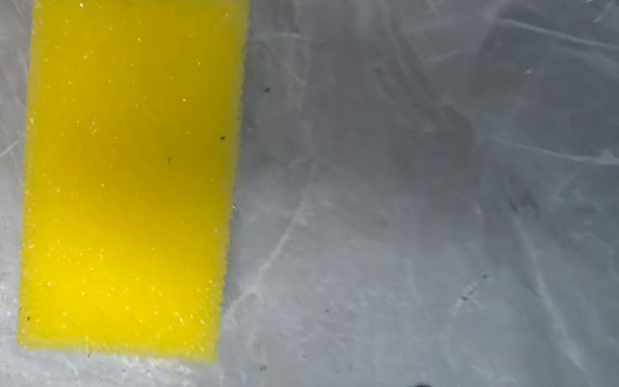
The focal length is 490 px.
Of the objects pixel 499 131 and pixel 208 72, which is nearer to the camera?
pixel 208 72

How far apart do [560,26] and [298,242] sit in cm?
11.8

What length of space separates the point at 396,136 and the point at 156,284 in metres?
0.101

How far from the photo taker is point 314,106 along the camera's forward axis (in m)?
0.184

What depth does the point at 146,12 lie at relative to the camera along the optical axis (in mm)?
144

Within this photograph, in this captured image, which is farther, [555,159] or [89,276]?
[555,159]

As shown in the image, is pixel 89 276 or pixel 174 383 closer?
pixel 89 276

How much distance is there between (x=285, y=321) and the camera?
7.73 inches

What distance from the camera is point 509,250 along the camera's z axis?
0.707 ft

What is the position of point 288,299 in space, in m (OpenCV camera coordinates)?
(-0.010, 0.037, 0.195)

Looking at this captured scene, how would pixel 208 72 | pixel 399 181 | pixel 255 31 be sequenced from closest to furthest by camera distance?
pixel 208 72 < pixel 255 31 < pixel 399 181

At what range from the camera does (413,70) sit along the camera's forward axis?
0.630ft

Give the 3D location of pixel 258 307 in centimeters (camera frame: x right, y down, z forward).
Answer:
(-2.1, 4.0, 19.2)

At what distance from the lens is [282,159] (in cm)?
18.4

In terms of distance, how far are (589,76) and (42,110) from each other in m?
0.196

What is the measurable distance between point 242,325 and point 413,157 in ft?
0.284

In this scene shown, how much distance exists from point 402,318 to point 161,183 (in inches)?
4.21

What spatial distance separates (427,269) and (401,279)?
0.010m

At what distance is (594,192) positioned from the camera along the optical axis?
22.0cm

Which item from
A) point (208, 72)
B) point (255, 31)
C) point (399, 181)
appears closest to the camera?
point (208, 72)

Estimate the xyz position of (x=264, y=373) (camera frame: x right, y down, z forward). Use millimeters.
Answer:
(-19, 64, 198)

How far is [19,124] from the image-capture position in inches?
6.05

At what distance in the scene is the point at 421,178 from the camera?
0.201m
